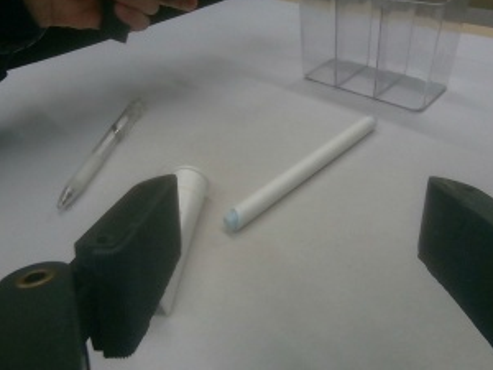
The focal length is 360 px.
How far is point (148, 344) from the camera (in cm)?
16.6
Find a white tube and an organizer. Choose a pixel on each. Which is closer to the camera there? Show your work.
White tube: pixel (263, 198), depth ≈ 22.1 cm
Organizer: pixel (380, 20), depth ≈ 27.5 cm
Comparison: 22.1 < 27.5
Answer: white tube
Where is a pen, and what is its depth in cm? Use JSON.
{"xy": [89, 168], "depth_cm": 27.1}
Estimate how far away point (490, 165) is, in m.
0.240
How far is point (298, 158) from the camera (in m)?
0.266
